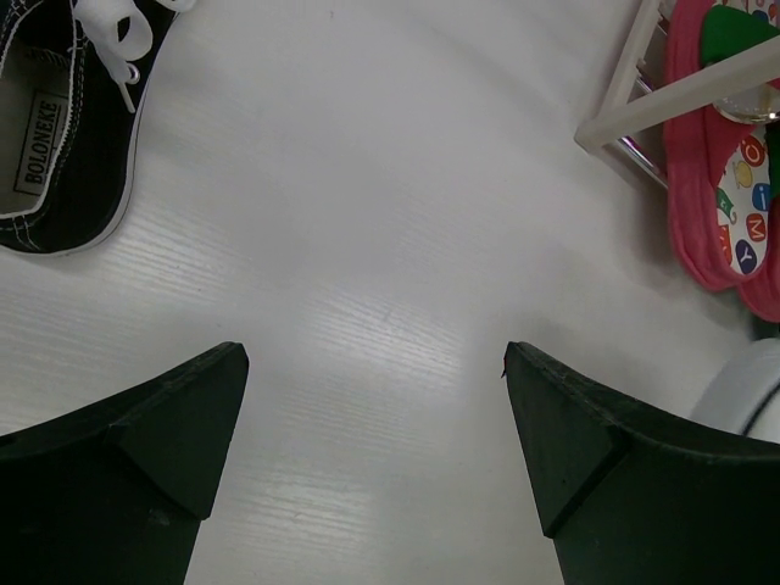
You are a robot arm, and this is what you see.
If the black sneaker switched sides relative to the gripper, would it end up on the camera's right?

Yes.

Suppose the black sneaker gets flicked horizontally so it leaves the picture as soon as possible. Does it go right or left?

Left.

